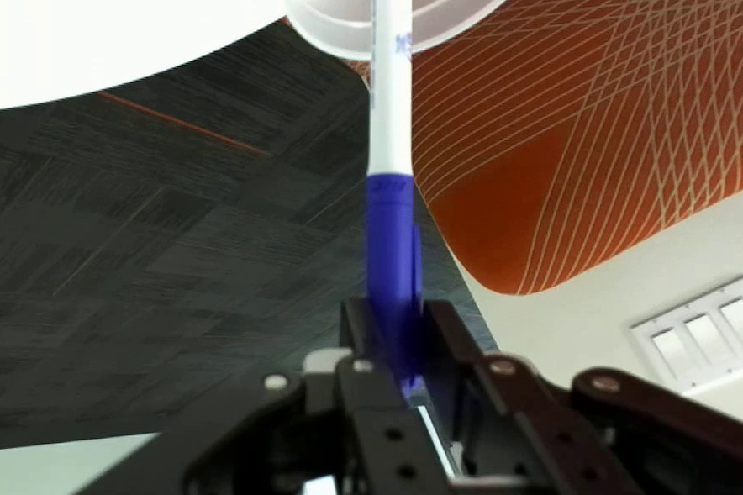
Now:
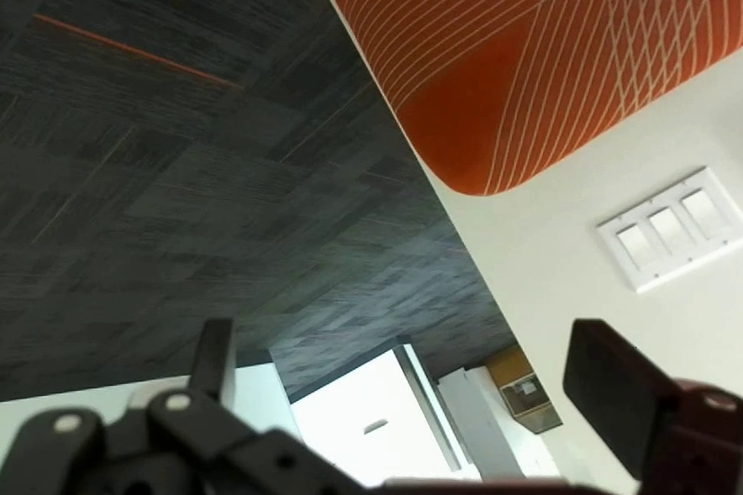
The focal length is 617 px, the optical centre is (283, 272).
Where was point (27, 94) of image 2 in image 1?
[61, 155]
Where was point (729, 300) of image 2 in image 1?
out of view
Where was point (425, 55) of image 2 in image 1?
[461, 152]
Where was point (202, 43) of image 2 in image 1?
[234, 113]
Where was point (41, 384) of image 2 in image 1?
[50, 431]
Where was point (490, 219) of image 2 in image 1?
[521, 314]
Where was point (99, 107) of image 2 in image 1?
[130, 170]
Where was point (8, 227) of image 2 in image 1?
[31, 279]
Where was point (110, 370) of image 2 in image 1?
[120, 420]
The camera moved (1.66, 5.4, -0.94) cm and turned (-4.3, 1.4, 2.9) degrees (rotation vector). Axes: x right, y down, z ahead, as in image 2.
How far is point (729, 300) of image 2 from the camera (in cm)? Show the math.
Match in image 1: out of view, so can't triangulate
Estimated depth ≈ 81.7 cm
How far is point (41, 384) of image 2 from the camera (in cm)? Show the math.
Match in image 1: (50, 431)
Lens distortion: small
Corrected for the turn = (50, 431) rotated by (4.3, -1.4, -2.9) degrees = (44, 396)
Disparity in y = 396 − 384 = 12 px
Pixels from centre = 396 − 272 = 124 px
Depth = (focal length × move down − pixels from centre × move ahead) ÷ disparity = (617 × 5.4 − 124 × (-0.94)) ÷ 12 = (3331.8 − (-116.56)) ÷ 12 = 3448.36 ÷ 12 = 287.4 cm
